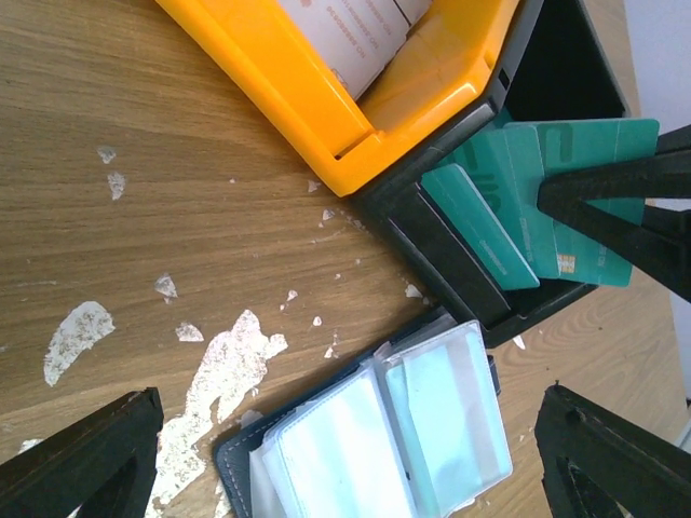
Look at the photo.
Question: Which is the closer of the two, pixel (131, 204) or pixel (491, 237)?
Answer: pixel (131, 204)

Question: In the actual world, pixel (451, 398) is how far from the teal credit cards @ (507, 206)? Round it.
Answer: 10 centimeters

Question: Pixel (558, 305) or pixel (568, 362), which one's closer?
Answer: pixel (558, 305)

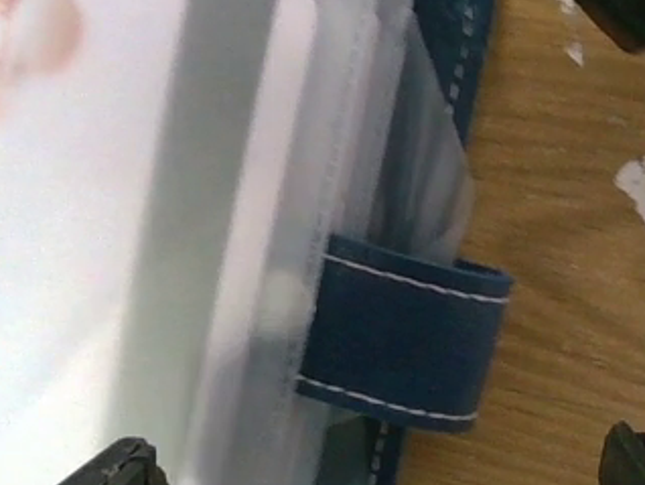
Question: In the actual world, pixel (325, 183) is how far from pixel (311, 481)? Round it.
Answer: 5 centimeters

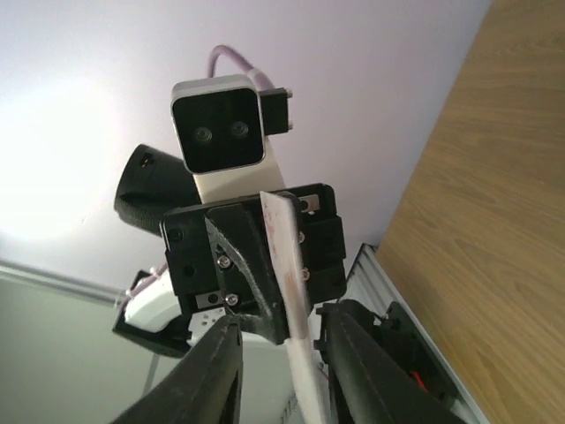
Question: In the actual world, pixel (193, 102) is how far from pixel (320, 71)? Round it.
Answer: 55 centimeters

